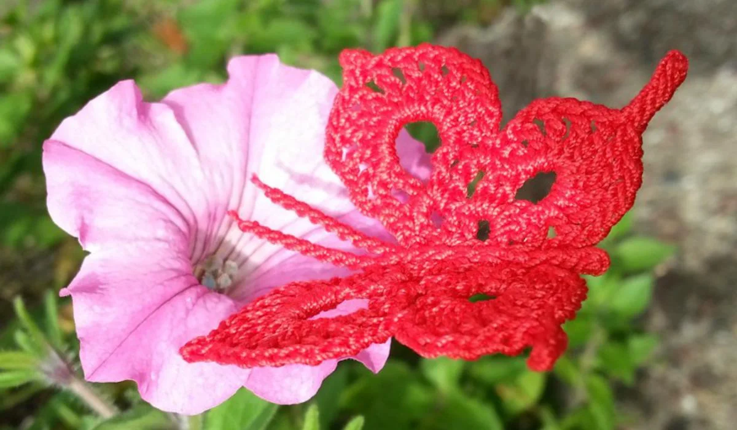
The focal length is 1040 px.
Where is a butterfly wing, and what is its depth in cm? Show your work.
Pixel: (298, 325)
Endpoints: (181, 352), (390, 306)
Apparent span = √((390 − 181)² + (352 − 306)²) = 214 px
True span ≈ 3.2 cm
Distance = focal length × true span / apparent span = 1040 × 3.2 / 214 = 15.6 cm
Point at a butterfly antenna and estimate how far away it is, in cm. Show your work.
Pixel: (323, 219)
Endpoints: (251, 180), (386, 252)
Apparent span = √((386 − 251)² + (252 − 180)²) = 153 px
True span ≈ 2.5 cm
Distance = focal length × true span / apparent span = 1040 × 2.5 / 153 = 17.0 cm
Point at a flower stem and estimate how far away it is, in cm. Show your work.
Pixel: (91, 398)
Endpoints: (69, 381), (113, 416)
Apparent span = √((113 − 69)² + (416 − 381)²) = 56 px
True span ≈ 1.1 cm
Distance = focal length × true span / apparent span = 1040 × 1.1 / 56 = 20.4 cm
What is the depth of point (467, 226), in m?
0.164
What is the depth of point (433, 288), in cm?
15.7
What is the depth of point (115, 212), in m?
0.177
